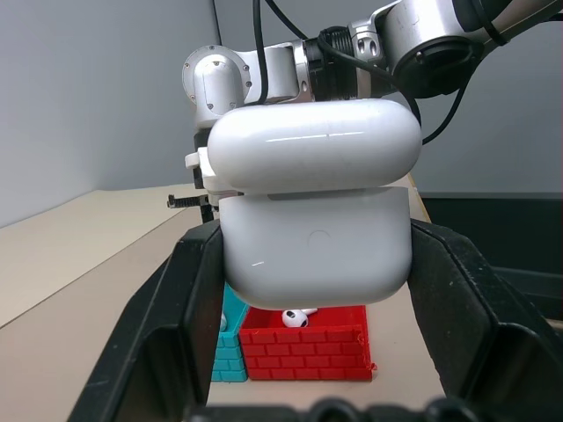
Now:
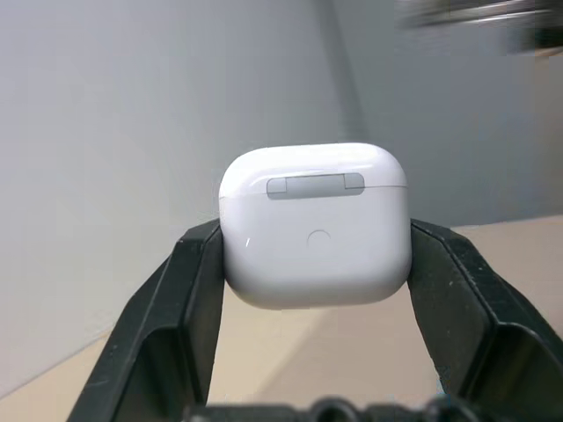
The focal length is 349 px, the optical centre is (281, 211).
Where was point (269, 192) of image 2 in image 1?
moved
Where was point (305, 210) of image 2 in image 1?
moved
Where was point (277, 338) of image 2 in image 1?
[102, 246]
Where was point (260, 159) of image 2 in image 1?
moved
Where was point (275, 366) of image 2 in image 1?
[93, 263]
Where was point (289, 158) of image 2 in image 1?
moved
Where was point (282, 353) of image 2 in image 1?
[103, 255]
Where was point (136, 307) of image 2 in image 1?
on the gripper
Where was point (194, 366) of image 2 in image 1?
on the gripper
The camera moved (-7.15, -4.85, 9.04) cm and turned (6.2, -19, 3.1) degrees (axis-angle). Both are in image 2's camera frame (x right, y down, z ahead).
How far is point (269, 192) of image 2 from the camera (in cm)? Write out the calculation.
In image 1: it moved, so can't triangulate
Estimated depth ~ 8.6 cm
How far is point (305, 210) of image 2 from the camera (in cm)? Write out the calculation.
In image 1: it moved, so can't triangulate
Estimated depth ~ 8.6 cm
